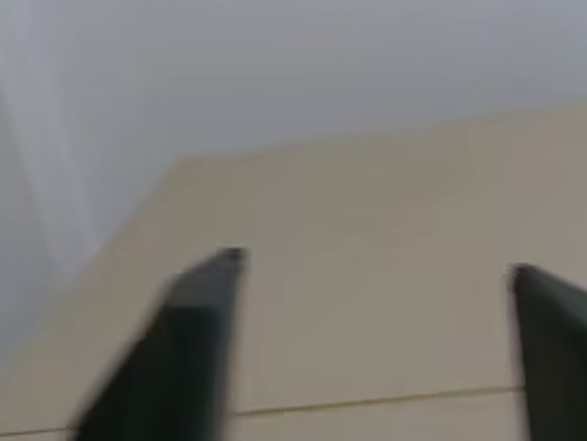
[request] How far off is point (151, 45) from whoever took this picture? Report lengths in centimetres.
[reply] 94.1 cm
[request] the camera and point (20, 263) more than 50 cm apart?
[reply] yes
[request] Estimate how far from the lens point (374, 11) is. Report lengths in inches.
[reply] 35.0 in
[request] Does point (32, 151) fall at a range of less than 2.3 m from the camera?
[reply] yes
